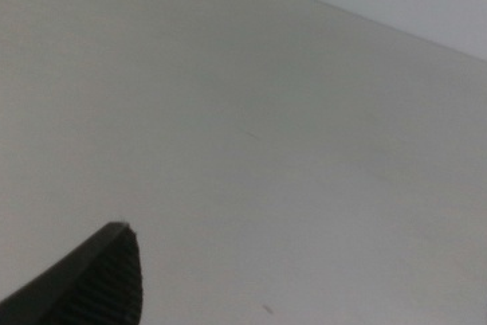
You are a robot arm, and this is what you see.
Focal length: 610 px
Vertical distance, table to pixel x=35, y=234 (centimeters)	0.0
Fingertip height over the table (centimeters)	28.0
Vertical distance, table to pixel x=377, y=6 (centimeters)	2.5
